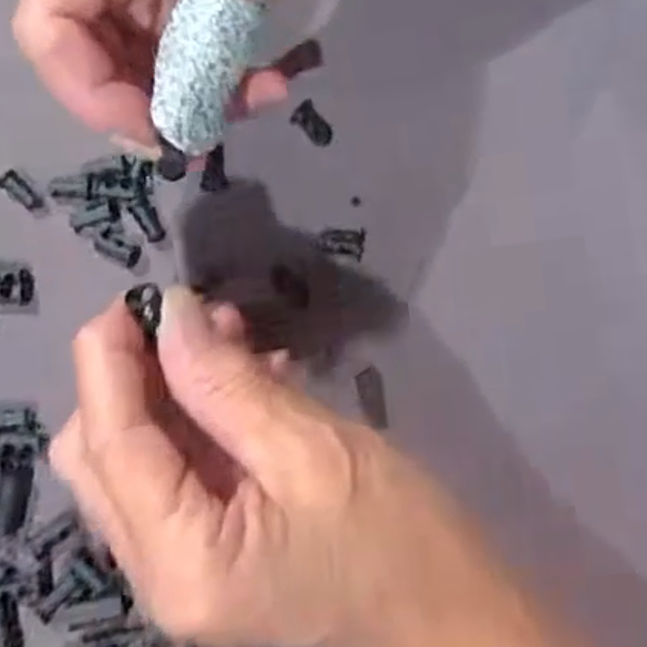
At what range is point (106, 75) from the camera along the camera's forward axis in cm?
22.8

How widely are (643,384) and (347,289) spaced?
0.108 meters

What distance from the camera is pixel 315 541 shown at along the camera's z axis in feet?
0.686

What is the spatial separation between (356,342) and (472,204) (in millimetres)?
66

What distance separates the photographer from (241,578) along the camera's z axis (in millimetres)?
204

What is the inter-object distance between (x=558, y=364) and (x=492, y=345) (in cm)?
2.3

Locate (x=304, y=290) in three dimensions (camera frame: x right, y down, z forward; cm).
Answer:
(-0.6, -1.2, 29.9)

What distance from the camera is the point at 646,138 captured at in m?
0.307

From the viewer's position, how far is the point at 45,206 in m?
0.313

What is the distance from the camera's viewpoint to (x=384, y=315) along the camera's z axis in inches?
11.79

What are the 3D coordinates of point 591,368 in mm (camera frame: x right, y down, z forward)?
(93, 15, 298)

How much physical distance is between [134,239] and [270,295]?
2.10 inches

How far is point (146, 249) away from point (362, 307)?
3.12 inches

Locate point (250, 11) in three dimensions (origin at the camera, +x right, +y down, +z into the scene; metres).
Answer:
(-0.019, -0.083, 0.222)

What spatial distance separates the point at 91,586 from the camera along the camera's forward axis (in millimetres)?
281

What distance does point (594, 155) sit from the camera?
0.307 metres

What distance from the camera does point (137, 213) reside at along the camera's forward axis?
0.305 m
